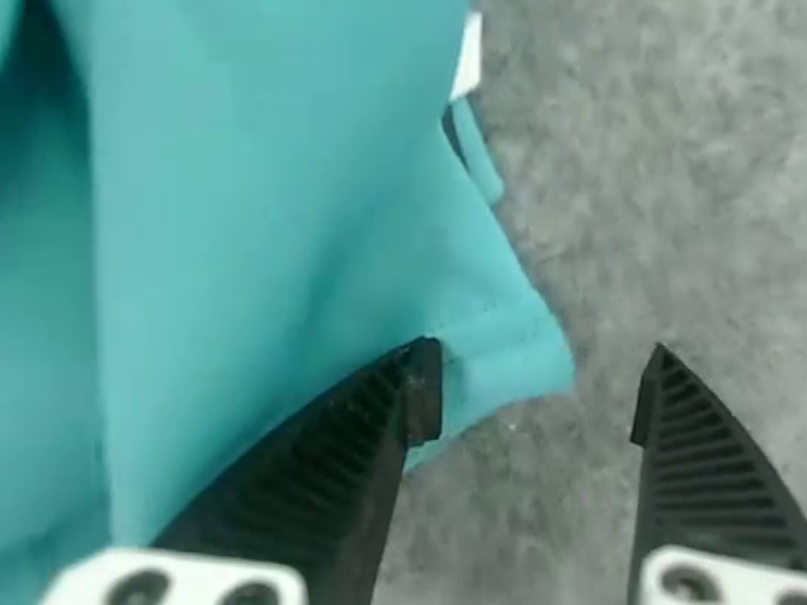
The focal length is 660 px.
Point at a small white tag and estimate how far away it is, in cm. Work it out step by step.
Location: (466, 80)
Endpoints: (464, 94), (480, 13)
Apparent size = sqrt((480 - 464)^2 + (94 - 13)^2) = 83 px
True size ≈ 1.4 cm
Distance from the camera = focal length * true size / apparent size = 660 * 1.4 / 83 = 11.1 cm
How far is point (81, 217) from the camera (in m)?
0.107
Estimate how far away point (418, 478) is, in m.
0.128
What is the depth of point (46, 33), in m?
0.100
